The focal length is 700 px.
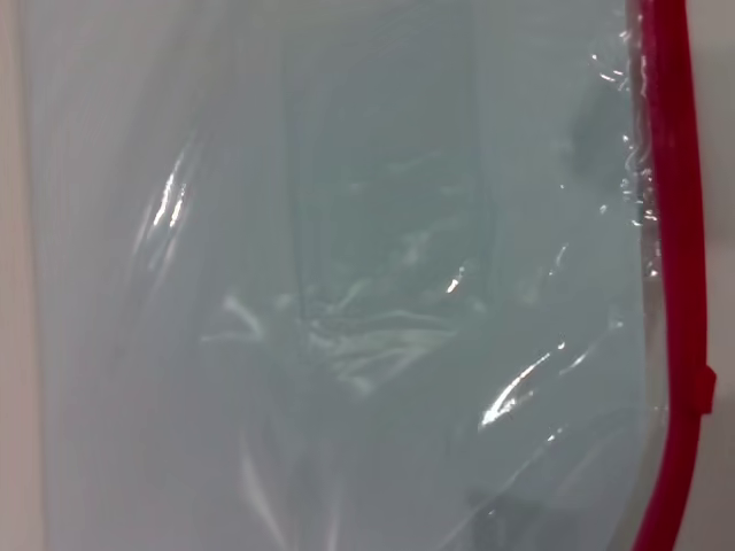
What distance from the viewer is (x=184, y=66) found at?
0.790 feet

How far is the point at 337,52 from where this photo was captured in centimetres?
22.6

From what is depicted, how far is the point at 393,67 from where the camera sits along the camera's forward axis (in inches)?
8.73

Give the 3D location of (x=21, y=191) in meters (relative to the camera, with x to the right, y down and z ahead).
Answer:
(-0.131, -0.034, 0.273)

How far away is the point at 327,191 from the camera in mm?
230

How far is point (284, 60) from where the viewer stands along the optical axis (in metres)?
0.23

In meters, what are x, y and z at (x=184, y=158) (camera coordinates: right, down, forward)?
(-0.060, -0.041, 0.239)

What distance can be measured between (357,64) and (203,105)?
5.5cm

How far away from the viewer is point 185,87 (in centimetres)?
24.0

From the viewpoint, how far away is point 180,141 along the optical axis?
24.0 cm

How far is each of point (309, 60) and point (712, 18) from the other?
0.387ft

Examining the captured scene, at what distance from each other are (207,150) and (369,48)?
6.4cm

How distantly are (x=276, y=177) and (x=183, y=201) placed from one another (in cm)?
3.3

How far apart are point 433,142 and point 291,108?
49mm

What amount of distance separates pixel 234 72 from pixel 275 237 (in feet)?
0.19

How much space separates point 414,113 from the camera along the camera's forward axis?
0.725ft

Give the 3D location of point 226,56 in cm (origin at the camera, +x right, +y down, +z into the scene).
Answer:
(-4.5, -7.5, 23.7)

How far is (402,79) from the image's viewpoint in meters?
0.22
